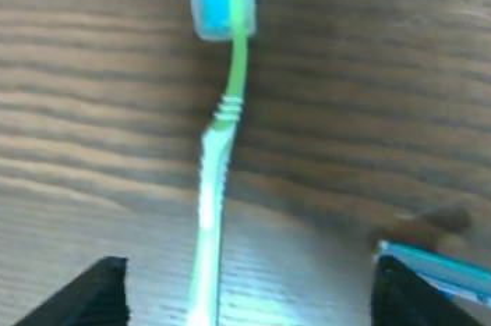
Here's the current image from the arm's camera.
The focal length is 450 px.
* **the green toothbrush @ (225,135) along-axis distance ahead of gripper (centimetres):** 9.5
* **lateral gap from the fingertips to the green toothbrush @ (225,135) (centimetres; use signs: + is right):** -0.6
